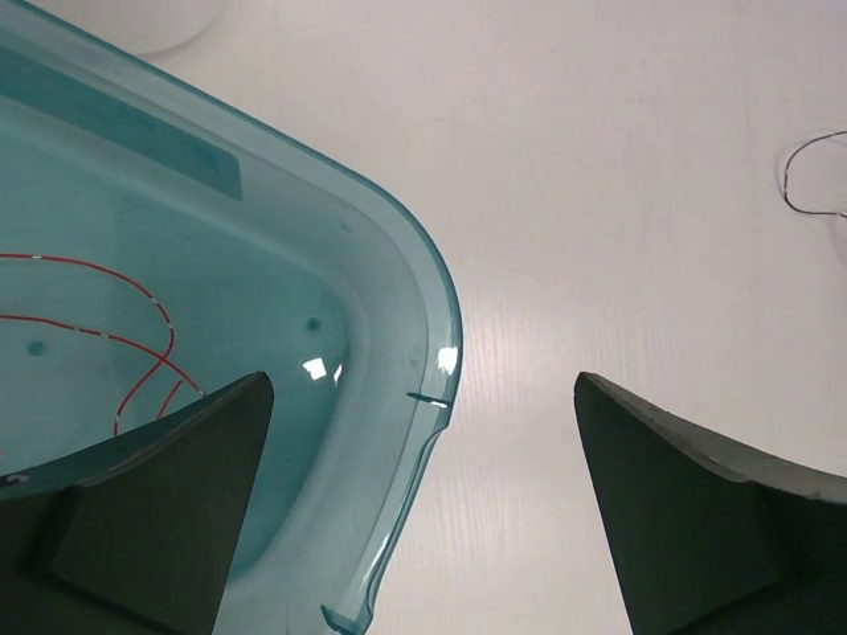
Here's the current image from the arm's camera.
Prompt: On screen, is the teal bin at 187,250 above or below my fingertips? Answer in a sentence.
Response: In the camera image, the teal bin at 187,250 is above the fingertips.

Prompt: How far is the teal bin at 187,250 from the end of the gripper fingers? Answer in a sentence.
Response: The distance separating the teal bin at 187,250 from the fingertips is 7.3 in.

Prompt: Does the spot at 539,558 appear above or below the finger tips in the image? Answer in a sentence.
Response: The spot at 539,558 appears below the finger tips in the image.

